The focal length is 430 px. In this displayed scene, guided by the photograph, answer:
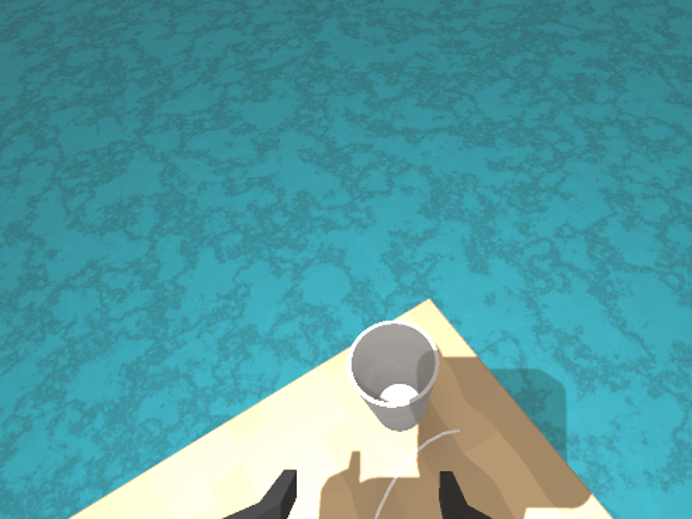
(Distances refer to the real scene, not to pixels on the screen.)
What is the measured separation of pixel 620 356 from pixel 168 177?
66.61 inches

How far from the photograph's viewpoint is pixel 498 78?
6.188ft

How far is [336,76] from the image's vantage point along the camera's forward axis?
204.0 cm

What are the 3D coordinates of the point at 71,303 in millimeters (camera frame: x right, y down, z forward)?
(-865, 147, 1489)

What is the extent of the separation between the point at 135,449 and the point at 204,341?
0.327 meters

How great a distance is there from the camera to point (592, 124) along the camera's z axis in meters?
1.639

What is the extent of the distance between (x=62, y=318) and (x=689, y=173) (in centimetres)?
216.6

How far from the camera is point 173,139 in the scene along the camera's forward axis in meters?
1.917

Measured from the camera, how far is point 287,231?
1.537 metres

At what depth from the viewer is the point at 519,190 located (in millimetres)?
1494

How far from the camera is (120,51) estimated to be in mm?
2392

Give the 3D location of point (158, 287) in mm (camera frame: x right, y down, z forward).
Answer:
(-595, 98, 1474)

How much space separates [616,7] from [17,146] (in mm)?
2824

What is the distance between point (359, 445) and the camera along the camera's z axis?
1.271ft
